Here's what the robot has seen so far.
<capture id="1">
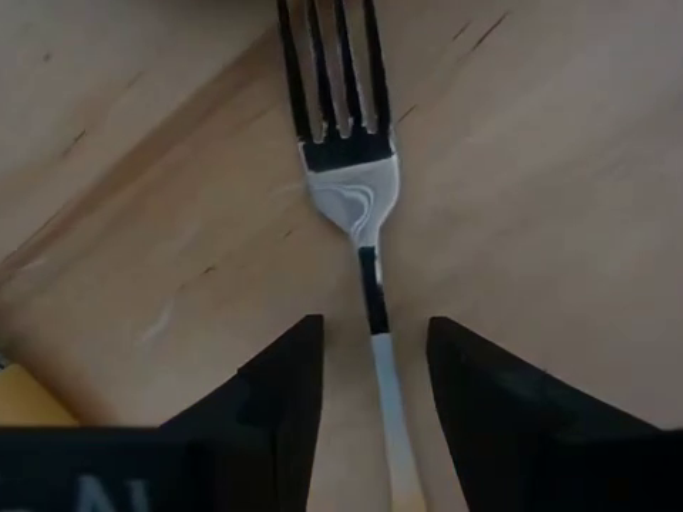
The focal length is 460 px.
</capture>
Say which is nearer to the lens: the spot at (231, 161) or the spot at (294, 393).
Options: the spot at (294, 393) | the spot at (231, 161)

the spot at (294, 393)

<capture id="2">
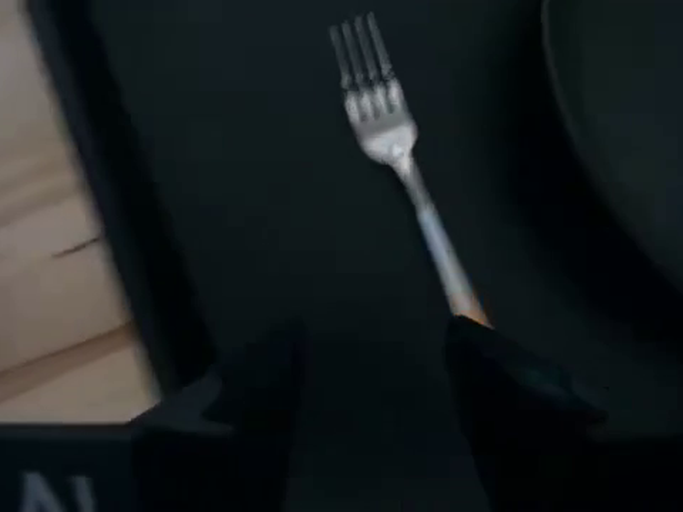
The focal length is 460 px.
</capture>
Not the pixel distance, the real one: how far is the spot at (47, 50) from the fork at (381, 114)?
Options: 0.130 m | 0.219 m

0.130 m

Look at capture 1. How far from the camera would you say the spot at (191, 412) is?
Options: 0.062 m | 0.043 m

0.062 m

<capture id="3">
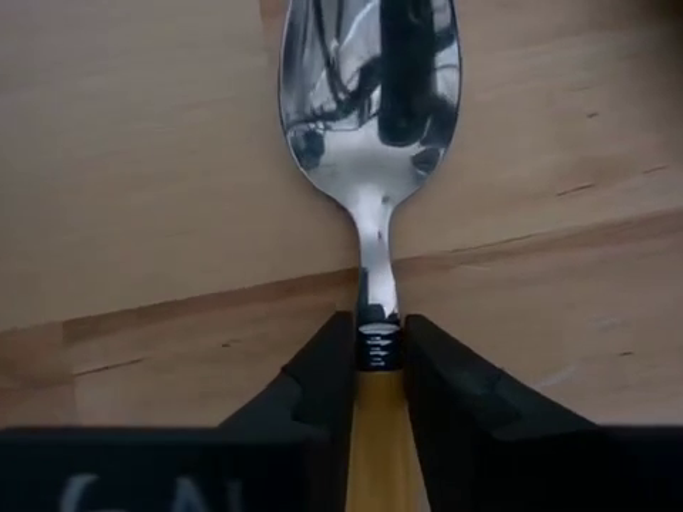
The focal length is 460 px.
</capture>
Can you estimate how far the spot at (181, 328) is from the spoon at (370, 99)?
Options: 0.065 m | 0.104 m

0.065 m

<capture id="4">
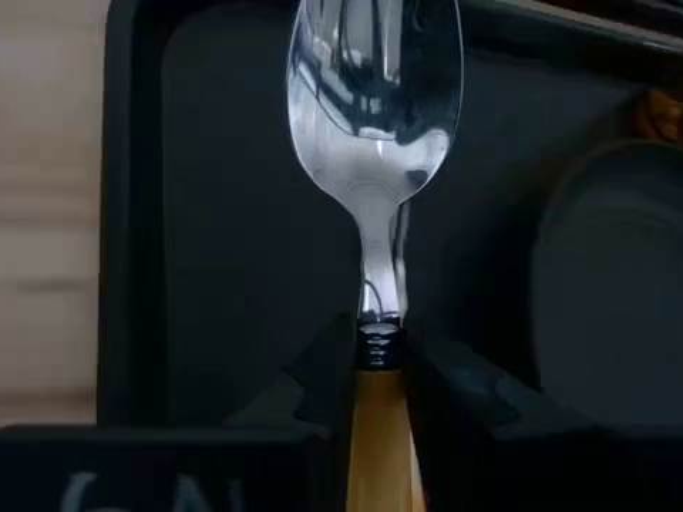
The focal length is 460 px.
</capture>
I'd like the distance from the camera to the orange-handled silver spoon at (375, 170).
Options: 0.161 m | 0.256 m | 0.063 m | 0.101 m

0.101 m

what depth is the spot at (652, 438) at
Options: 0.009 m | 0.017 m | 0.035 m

0.035 m

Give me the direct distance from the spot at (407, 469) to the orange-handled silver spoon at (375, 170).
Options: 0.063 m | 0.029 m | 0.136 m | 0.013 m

0.063 m

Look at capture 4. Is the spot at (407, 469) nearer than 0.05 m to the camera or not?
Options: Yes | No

No

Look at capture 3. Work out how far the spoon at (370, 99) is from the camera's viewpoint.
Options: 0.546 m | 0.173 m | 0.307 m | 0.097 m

0.097 m

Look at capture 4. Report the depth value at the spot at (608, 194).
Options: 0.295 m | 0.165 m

0.295 m

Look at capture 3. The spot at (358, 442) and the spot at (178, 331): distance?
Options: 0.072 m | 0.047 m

0.047 m

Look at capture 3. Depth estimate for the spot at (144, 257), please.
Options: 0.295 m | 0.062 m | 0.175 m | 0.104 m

0.104 m

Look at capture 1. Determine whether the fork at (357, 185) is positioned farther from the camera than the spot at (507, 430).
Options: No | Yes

Yes

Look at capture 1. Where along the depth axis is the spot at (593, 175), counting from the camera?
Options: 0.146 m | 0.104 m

0.104 m

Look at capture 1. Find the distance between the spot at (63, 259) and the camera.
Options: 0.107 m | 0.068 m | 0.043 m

0.107 m

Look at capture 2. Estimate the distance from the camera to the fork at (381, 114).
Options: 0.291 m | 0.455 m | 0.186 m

0.186 m

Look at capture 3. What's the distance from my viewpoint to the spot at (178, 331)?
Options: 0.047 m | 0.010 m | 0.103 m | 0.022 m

0.103 m

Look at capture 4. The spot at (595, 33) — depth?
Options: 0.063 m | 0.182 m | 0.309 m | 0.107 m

0.309 m

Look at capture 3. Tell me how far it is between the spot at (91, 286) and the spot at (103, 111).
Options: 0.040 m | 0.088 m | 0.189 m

0.040 m

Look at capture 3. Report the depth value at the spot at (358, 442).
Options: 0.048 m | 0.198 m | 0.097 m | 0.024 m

0.097 m

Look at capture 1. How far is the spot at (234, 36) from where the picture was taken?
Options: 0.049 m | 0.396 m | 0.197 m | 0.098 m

0.098 m

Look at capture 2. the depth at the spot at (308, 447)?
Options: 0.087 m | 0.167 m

0.167 m

